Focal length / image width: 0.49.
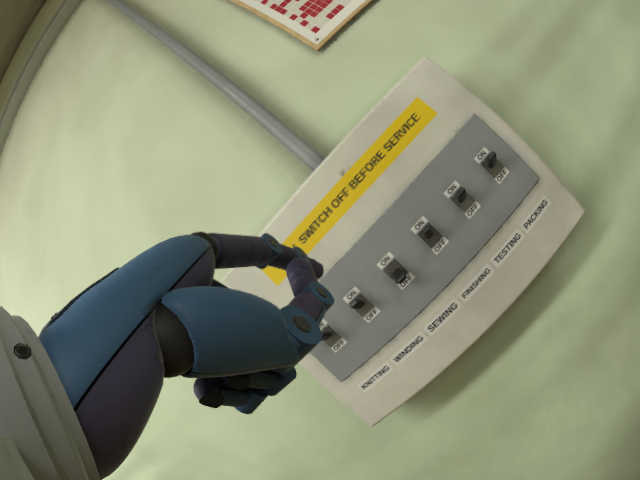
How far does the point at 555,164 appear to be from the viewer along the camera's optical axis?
452mm

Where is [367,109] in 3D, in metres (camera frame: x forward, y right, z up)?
(0.529, 0.086, 0.236)

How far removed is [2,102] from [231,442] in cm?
192.6

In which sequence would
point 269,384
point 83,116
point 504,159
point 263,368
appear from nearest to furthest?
1. point 263,368
2. point 269,384
3. point 504,159
4. point 83,116

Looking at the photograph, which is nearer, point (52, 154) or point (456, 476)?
point (456, 476)

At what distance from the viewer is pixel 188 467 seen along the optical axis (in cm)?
66.6

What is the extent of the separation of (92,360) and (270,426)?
668 millimetres

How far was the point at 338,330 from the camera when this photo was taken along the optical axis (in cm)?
45.7

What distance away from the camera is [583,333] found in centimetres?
44.3

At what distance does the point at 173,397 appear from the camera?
2.153 feet

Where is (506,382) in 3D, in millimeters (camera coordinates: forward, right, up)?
(484, 357, -273)

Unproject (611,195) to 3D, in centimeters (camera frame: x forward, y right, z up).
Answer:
(42.1, 57.0, 8.7)

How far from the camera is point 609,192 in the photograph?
0.422 m

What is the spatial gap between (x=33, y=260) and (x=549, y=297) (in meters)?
1.504

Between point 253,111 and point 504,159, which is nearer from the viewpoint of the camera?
point 504,159

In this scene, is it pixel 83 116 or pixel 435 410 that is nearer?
pixel 435 410

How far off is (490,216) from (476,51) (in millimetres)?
342

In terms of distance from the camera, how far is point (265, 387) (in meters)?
0.127

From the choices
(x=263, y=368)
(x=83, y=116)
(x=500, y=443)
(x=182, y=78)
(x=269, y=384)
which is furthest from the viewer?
(x=83, y=116)

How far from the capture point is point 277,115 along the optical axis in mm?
568

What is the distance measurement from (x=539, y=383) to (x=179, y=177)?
2.824 feet

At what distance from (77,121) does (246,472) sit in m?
1.111

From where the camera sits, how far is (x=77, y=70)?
0.730 m
